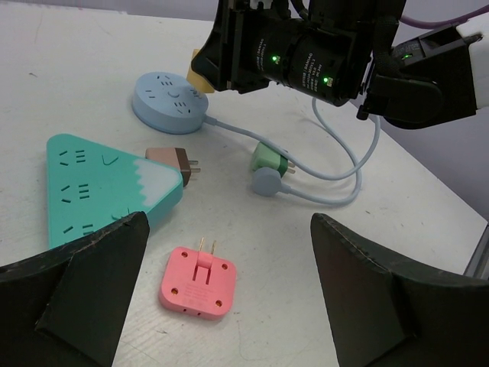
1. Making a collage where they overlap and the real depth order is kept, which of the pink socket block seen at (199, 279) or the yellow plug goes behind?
the yellow plug
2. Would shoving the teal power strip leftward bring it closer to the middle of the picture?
no
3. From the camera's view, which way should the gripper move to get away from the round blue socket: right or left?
right
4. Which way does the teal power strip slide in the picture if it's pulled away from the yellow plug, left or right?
left
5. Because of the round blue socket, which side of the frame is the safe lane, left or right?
right
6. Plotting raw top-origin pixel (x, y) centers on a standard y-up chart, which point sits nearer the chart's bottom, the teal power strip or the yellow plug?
the yellow plug
